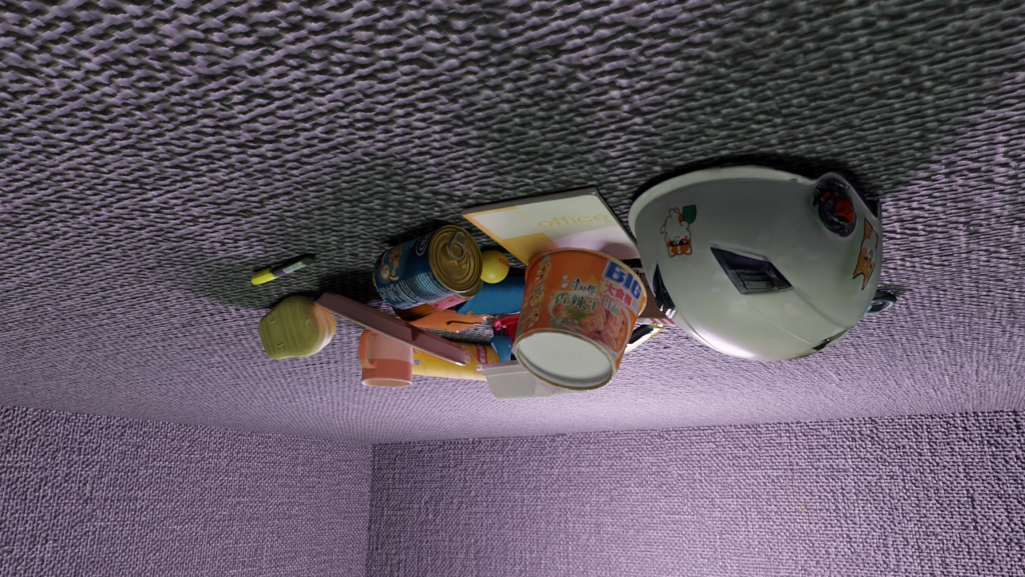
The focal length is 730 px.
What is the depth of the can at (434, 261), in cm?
83.6
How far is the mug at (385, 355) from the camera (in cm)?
120.0
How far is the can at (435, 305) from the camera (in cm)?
94.5
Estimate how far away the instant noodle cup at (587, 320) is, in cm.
85.8
